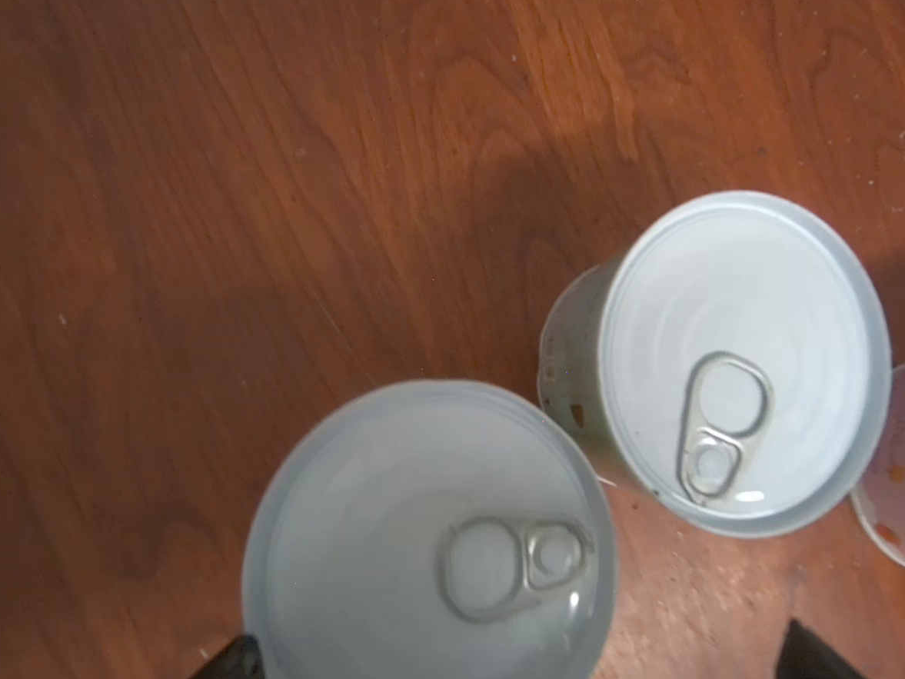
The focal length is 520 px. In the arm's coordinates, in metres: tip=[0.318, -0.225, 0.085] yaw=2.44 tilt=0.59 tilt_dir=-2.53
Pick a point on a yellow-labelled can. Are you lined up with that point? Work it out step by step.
Yellow-labelled can: at (430, 577)
Going straight down, the gripper lands at: (506, 629)
Gap right in the picture ≈ -0.015 m
Gap up in the picture ≈ 0.011 m
Picture right, in the arm's axes = (cos(yaw), sin(yaw)) = (cos(2.44), sin(2.44)) = (-0.764, 0.645)
Picture up, in the arm's axes = (-sin(yaw), cos(yaw)) = (-0.645, -0.764)
Move = gap right × picture right + gap up × picture up = -0.015 × (-0.764, 0.645) + 0.011 × (-0.645, -0.764) = (0.004, -0.018) m
Target = tip + move = (0.318, -0.225) + (0.004, -0.018) = (0.322, -0.243) m
Distance to move = √(0.004² + (-0.018)²) = 0.018 m
Lined up (within 0.02 m)? 0.018 < 0.02, so yes
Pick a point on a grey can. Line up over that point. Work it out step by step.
Grey can: at (741, 359)
Going straight down, the gripper lands at: (506, 629)
Gap right in the picture ≈ 0.056 m
Gap up in the picture ≈ 0.054 m
Picture right, in the arm's axes = (cos(yaw), sin(yaw)) = (cos(2.44), sin(2.44)) = (-0.764, 0.645)
Picture up, in the arm's axes = (-sin(yaw), cos(yaw)) = (-0.645, -0.764)
Move = gap right × picture right + gap up × picture up = 0.056 × (-0.764, 0.645) + 0.054 × (-0.645, -0.764) = (-0.078, -0.005) m
Target = tip + move = (0.318, -0.225) + (-0.078, -0.005) = (0.240, -0.230) m
Distance to move = √((-0.078)² + (-0.005)²) = 0.078 m
Lined up already (within 0.02 m)? 0.078 ≥ 0.02, so no
